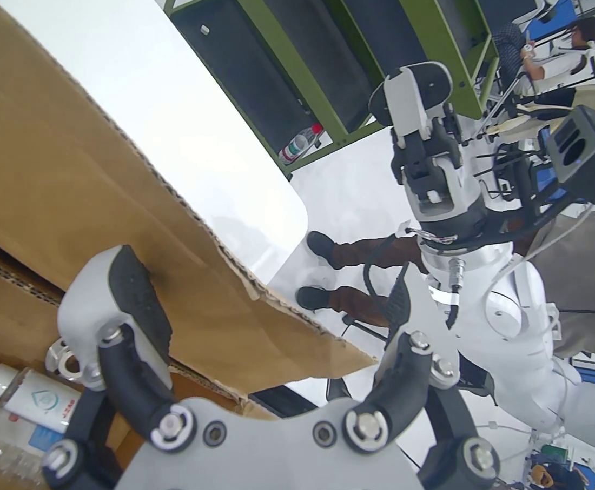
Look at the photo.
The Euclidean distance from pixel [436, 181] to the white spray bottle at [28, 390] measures 39.3 centimetres.
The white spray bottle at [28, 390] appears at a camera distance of 18.9 centimetres.
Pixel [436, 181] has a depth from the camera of 21.6 centimetres.
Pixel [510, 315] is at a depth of 25.9 centimetres.
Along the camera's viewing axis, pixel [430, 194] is 22.6 centimetres out.
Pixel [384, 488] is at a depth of 5.0 centimetres.
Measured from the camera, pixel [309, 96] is 75.1 centimetres away.
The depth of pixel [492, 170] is 282.4 centimetres.
